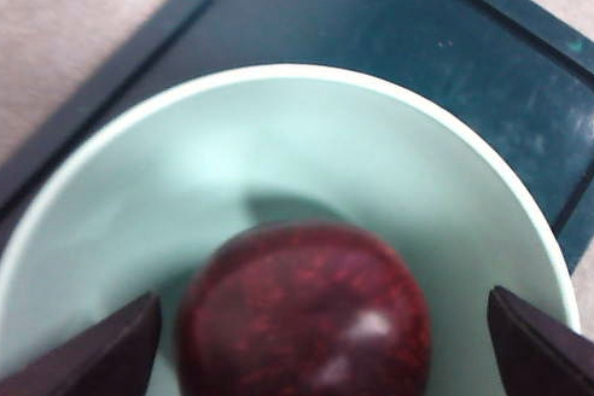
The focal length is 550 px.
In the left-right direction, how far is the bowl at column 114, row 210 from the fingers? 52 mm to the left, roughly.
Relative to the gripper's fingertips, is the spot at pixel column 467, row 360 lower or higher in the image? The spot at pixel column 467, row 360 is lower in the image.
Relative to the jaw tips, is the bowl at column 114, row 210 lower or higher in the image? The bowl at column 114, row 210 is higher in the image.
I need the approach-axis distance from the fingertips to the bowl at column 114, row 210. 16 mm forward.
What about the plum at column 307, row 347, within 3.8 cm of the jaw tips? Yes
